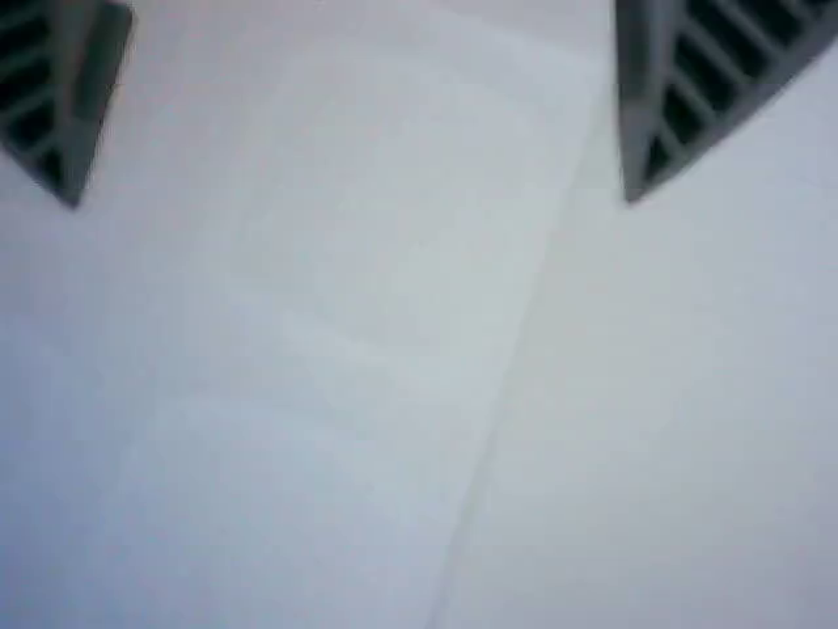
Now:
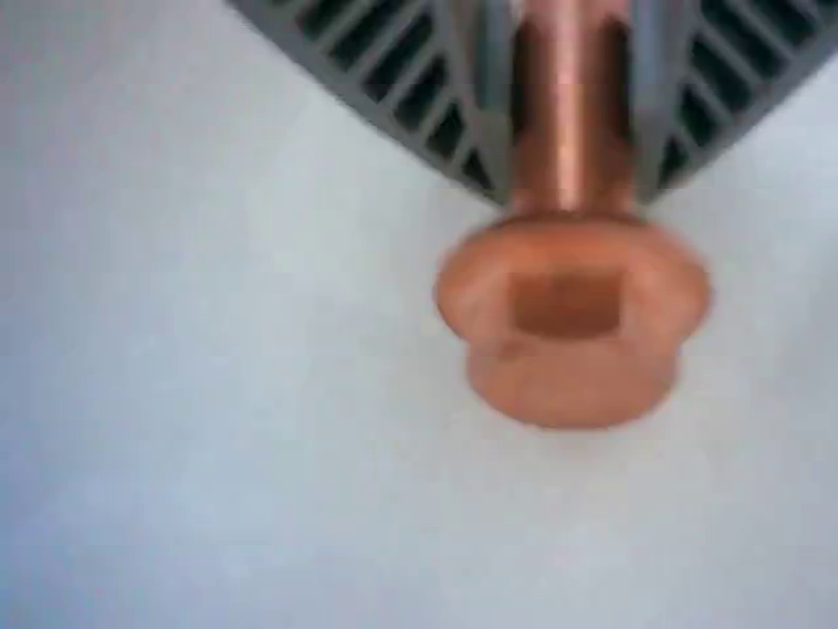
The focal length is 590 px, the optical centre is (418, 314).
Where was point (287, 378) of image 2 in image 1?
[811, 217]
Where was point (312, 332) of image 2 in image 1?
[826, 182]
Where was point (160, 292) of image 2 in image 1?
[730, 169]
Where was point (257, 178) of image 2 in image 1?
[792, 92]
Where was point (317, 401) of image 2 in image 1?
[831, 232]
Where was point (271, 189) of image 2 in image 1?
[800, 97]
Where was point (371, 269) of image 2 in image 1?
out of view
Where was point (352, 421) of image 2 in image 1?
out of view
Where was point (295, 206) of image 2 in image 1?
[813, 105]
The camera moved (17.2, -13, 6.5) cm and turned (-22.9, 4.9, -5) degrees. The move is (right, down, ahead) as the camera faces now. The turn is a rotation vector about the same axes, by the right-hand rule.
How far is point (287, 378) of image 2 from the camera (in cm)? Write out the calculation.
Same point in image 1: (811, 217)
Lens distortion: small
Corrected for the turn = (811, 217) rotated by (22.9, -4.9, 5) degrees = (810, -5)
Shift in x = 810 - 287 = 523 px
Pixels from centre = 810 - 418 = 392 px
Depth = (focal length * move right - pixels from centre * move ahead) / shift = (590 * 17.2 - 392 * 6.5) / 523 = (10148 - 2548) / 523 = 7600 / 523 = 14.5 cm
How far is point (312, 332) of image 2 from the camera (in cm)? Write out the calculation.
Same point in image 1: (826, 182)
Lens distortion: small
Corrected for the turn = (826, 182) rotated by (22.9, -4.9, 5) degrees = (839, -46)
Shift in x = 839 - 312 = 527 px
Pixels from centre = 839 - 418 = 421 px
Depth = (focal length * move right - pixels from centre * move ahead) / shift = (590 * 17.2 - 421 * 6.5) / 527 = (10148 - 2736.5) / 527 = 7411.5 / 527 = 14.1 cm
